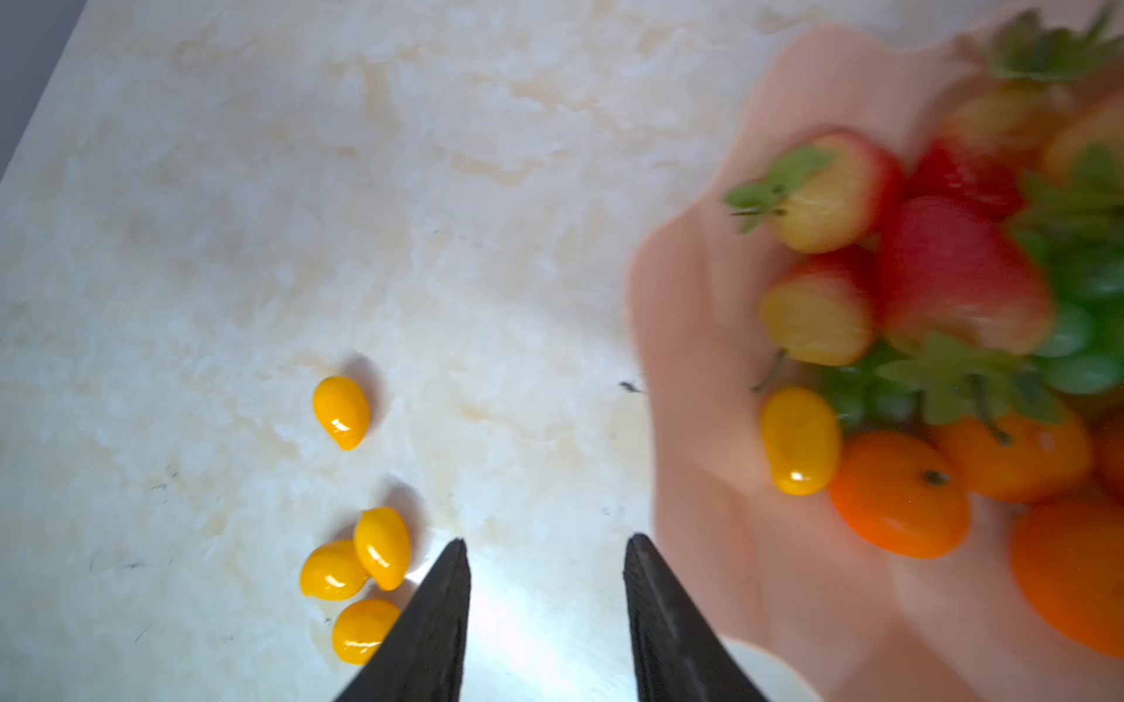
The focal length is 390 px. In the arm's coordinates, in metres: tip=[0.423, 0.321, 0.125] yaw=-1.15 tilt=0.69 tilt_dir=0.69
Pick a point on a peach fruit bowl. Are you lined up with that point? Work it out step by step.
Peach fruit bowl: at (884, 625)
Spot straight below the gripper: (596, 491)
Error right in the image ≈ 0.108 m
Error up in the image ≈ -0.035 m
Image right, in the arm's axes = (cos(yaw), sin(yaw)) = (cos(-1.15), sin(-1.15)) = (0.408, -0.913)
Image up, in the arm's axes = (-sin(yaw), cos(yaw)) = (0.913, 0.408)
Move = error right × image right + error up × image up = 0.108 × (0.408, -0.913) + (-0.035) × (0.913, 0.408) = (0.012, -0.113) m
Target = tip + move = (0.423, 0.321) + (0.012, -0.113) = (0.435, 0.208) m
Distance to move = √(0.012² + (-0.113)²) = 0.114 m
Lined up (within 0.02 m)? 0.114 ≥ 0.02, so no
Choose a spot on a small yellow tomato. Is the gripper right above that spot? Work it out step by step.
Small yellow tomato: at (802, 434)
Spot straight below the gripper: (596, 491)
Error right in the image ≈ 0.084 m
Error up in the image ≈ 0.028 m
Image right, in the arm's axes = (cos(yaw), sin(yaw)) = (cos(-1.15), sin(-1.15)) = (0.408, -0.913)
Image up, in the arm's axes = (-sin(yaw), cos(yaw)) = (0.913, 0.408)
Move = error right × image right + error up × image up = 0.084 × (0.408, -0.913) + 0.028 × (0.913, 0.408) = (0.060, -0.065) m
Target = tip + move = (0.423, 0.321) + (0.060, -0.065) = (0.483, 0.256) m
Distance to move = √(0.060² + (-0.065)²) = 0.088 m
Lined up (within 0.02 m)? 0.088 ≥ 0.02, so no
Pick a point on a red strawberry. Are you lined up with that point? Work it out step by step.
Red strawberry: at (962, 284)
Spot straight below the gripper: (596, 491)
Error right in the image ≈ 0.123 m
Error up in the image ≈ 0.072 m
Image right, in the arm's axes = (cos(yaw), sin(yaw)) = (cos(-1.15), sin(-1.15)) = (0.408, -0.913)
Image up, in the arm's axes = (-sin(yaw), cos(yaw)) = (0.913, 0.408)
Move = error right × image right + error up × image up = 0.123 × (0.408, -0.913) + 0.072 × (0.913, 0.408) = (0.116, -0.083) m
Target = tip + move = (0.423, 0.321) + (0.116, -0.083) = (0.539, 0.238) m
Distance to move = √(0.116² + (-0.083)²) = 0.143 m
Lined up (within 0.02 m)? 0.143 ≥ 0.02, so no
